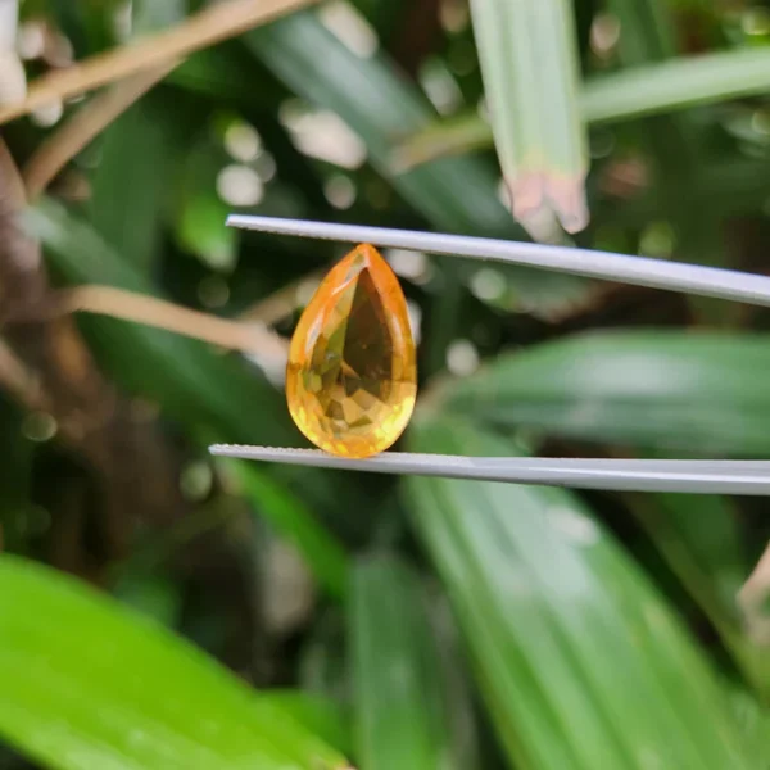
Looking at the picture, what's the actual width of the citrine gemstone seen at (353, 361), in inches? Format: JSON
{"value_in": 0.3}

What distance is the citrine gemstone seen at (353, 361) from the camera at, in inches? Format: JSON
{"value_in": 2.9}

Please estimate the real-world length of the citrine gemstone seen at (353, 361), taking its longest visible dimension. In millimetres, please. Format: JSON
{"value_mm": 14}

